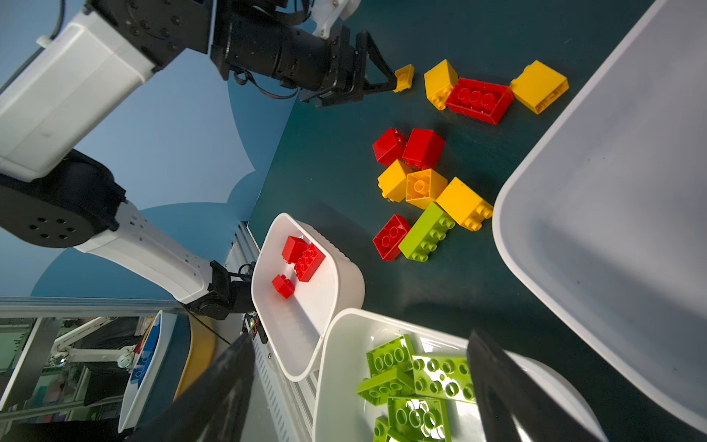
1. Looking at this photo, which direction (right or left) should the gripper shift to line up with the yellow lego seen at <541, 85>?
Right
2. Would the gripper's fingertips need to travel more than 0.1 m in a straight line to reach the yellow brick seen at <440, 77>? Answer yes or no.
Yes
